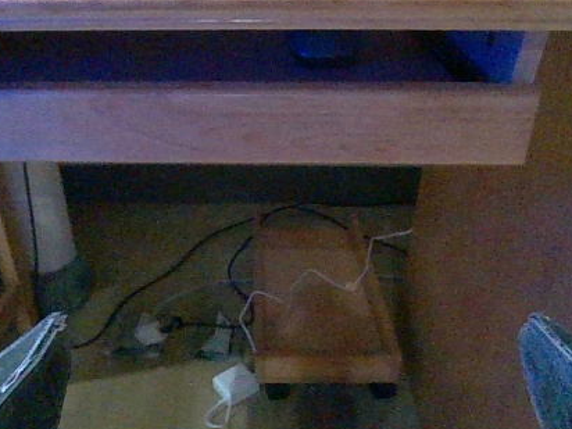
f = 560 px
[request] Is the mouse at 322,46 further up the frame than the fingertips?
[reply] Yes.
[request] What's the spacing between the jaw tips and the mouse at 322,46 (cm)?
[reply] 26.6 cm, roughly.
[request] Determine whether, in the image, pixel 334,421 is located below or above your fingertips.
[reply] In the image, pixel 334,421 is below the fingertips.
